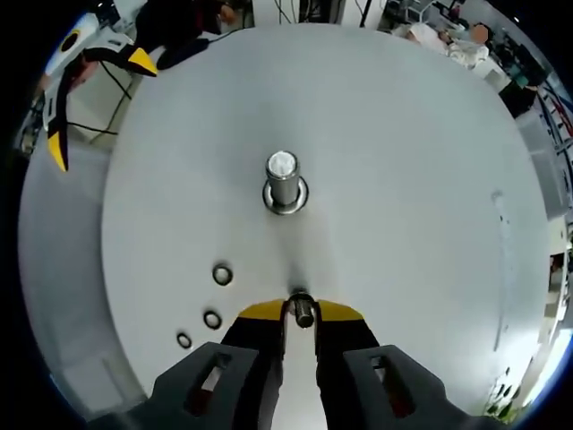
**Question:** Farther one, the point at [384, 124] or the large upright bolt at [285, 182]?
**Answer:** point at [384, 124]

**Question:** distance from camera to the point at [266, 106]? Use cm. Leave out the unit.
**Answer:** 18.7

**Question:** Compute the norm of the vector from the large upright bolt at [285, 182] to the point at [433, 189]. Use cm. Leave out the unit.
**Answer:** 17.8

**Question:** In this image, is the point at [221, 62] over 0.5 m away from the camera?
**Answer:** no

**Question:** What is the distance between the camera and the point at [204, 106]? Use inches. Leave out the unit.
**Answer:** 7.4

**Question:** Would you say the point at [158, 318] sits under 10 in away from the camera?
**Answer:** yes

